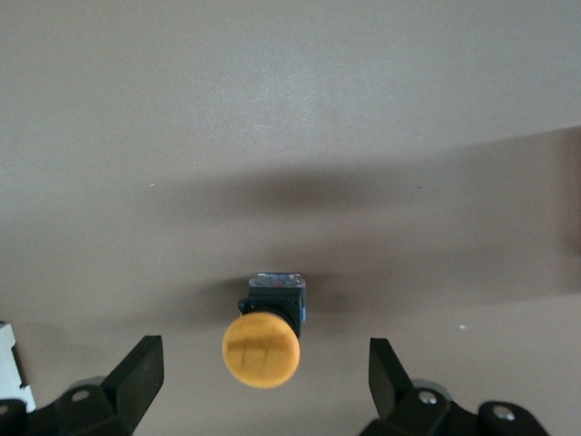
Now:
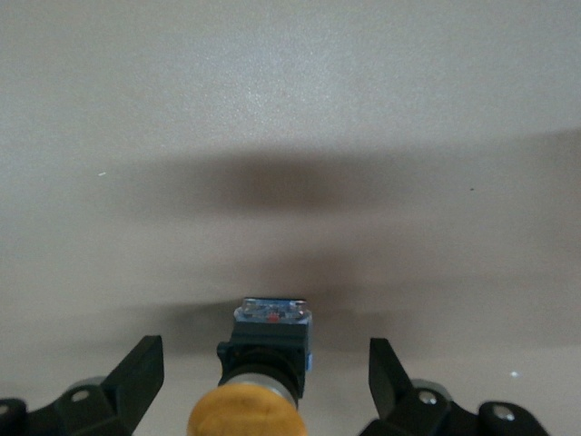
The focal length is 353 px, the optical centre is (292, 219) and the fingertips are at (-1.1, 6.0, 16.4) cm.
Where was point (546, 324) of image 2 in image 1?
[482, 287]
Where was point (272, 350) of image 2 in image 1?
[277, 302]
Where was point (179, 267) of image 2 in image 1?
[206, 253]
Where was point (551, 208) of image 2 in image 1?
[477, 199]
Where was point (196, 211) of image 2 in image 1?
[220, 211]
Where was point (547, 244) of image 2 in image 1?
[478, 226]
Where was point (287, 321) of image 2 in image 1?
[287, 285]
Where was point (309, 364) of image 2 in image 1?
[303, 315]
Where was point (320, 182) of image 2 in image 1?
[309, 186]
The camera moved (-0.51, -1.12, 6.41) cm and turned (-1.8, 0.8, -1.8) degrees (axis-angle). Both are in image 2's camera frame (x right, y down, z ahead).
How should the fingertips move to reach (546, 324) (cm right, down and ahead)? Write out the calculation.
Same point in image 1: (482, 287)
Lens distortion: small
Without the rotation = (482, 287) rotated by (1.8, -0.8, 1.8) degrees = (473, 281)
Shift in x = 473 - 546 = -73 px
Pixels from centre = 473 - 292 = 181 px
Depth = (focal length * move right - pixels from centre * move ahead) / shift = (353 * (-0.51) - 181 * 6.41) / (-73) = (-180.03 - 1160.21) / (-73) = -1340.24 / (-73) = 18.4 cm
Right of the camera: about 13.4 cm
Down from the camera: about 5.6 cm
From the fingertips = (right, down, depth) - fingertips = (13.4, 5.6, 18.4) - (-1.1, 6.0, 16.4) = (14.5, -0.4, 2.0) cm
If I closed now, would that point be between the fingertips? no
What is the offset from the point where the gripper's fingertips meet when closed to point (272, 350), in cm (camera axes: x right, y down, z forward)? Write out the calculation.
Same point in image 1: (277, 302)
Lens distortion: small
Without the rotation = (277, 302) rotated by (1.8, -0.8, 1.8) degrees = (270, 290)
Shift in y = 290 - 350 = -60 px
Pixels from centre = 290 - 219 = 71 px
Depth = (focal length * move down - pixels from centre * move ahead) / shift = (353 * (-1.12) - 71 * 6.41) / (-60) = (-395.36 - 455.11) / (-60) = -850.47 / (-60) = 14.2 cm
Right of the camera = (x - centre x) * depth / focal length = (272 - 292) * 14.2 / 353 = -0.8 cm
Down from the camera = (y - centre y) * depth / focal length = (350 - 219) * 14.2 / 353 = 5.3 cm
From the fingertips = (right, down, depth) - fingertips = (-0.8, 5.3, 14.2) - (-1.1, 6.0, 16.4) = (0.3, -0.7, -2.2) cm
If I closed now, would that point be between the fingertips? yes
